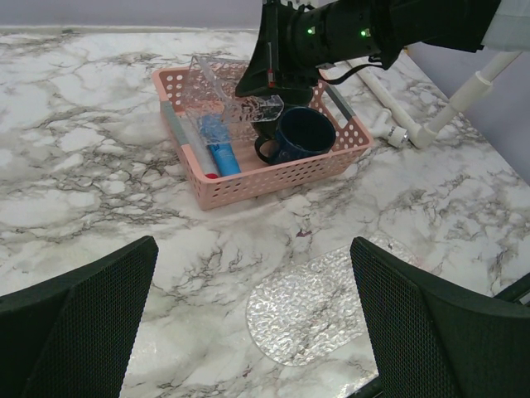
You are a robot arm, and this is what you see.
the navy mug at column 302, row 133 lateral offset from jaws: 6.4 centimetres right
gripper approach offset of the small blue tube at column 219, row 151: 29.3 centimetres
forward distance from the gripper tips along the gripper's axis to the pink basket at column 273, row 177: 24.3 centimetres
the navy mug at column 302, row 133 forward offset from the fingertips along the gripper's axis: 34.3 centimetres
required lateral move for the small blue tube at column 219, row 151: Left
